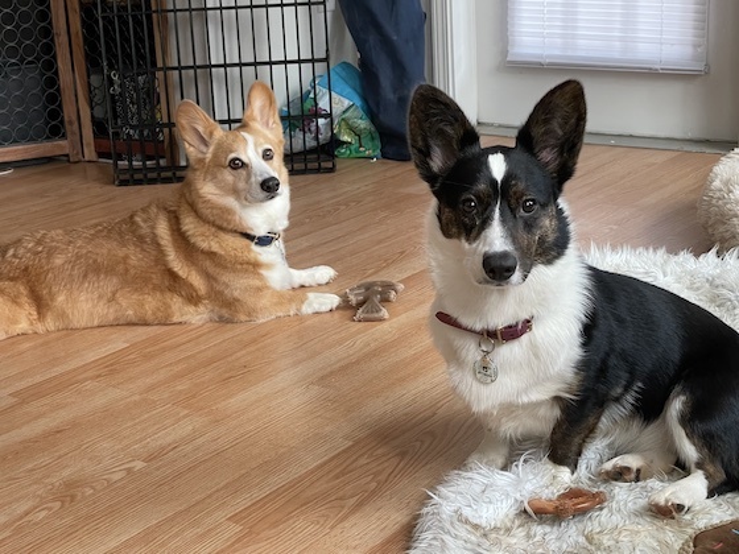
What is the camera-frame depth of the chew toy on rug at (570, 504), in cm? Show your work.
Edge pixels: (527, 514), (605, 493)
Actual size across the view ≈ 13.8 cm
Apparent size = √((605 − 527)² + (514 − 493)²) = 81 px
Focal length ≈ 970 px
Depth = focal length × actual size / apparent size = 970 × 13.8 / 81 = 165.3 cm
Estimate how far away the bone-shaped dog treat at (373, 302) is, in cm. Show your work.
Edge pixels: (345, 292), (401, 291)
Actual size across the view ≈ 16.2 cm
Apparent size = √((401 − 345)² + (292 − 291)²) = 56 px
Depth = focal length × actual size / apparent size = 970 × 16.2 / 56 = 280.6 cm
